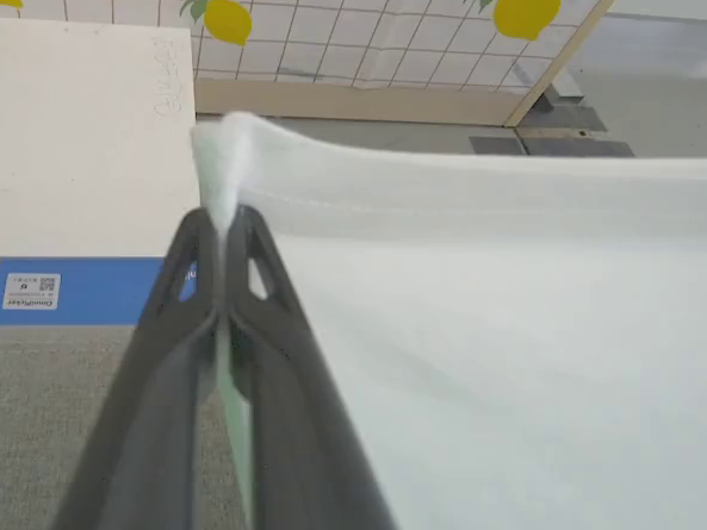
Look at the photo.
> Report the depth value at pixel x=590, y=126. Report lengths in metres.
That's 0.950 metres.
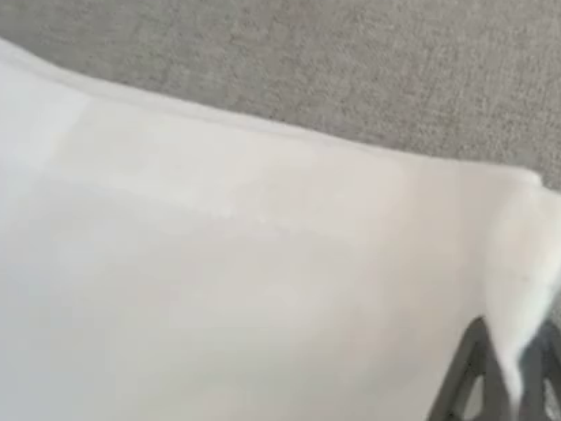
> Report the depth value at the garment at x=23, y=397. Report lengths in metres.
That's 0.129 metres.
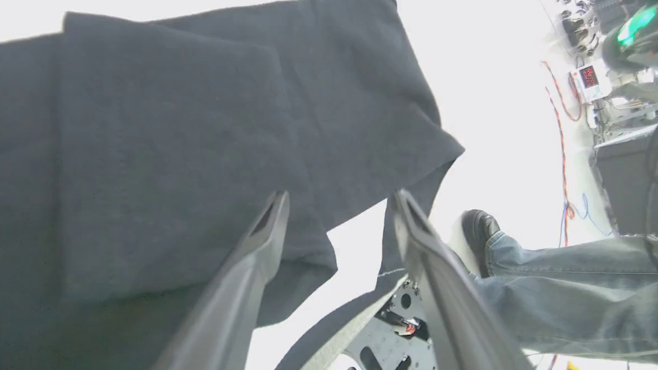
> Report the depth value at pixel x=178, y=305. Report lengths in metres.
That's 0.124 metres.
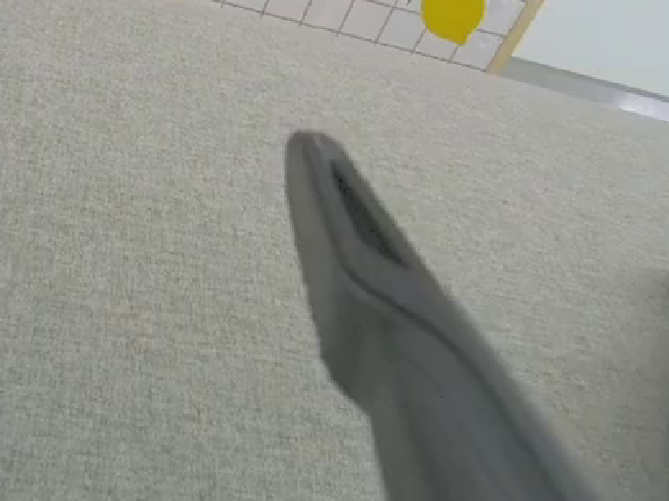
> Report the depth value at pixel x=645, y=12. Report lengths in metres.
That's 1.281 metres.
